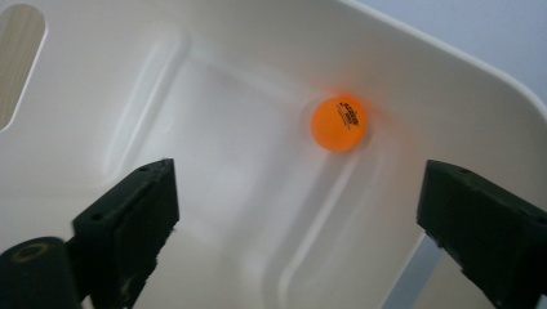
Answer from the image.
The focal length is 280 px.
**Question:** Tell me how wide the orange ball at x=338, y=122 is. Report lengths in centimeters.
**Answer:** 4.4

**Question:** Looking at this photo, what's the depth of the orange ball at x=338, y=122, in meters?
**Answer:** 0.224

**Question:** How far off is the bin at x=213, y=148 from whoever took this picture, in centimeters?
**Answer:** 24.9

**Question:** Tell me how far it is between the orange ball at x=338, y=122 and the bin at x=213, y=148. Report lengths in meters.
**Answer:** 0.110

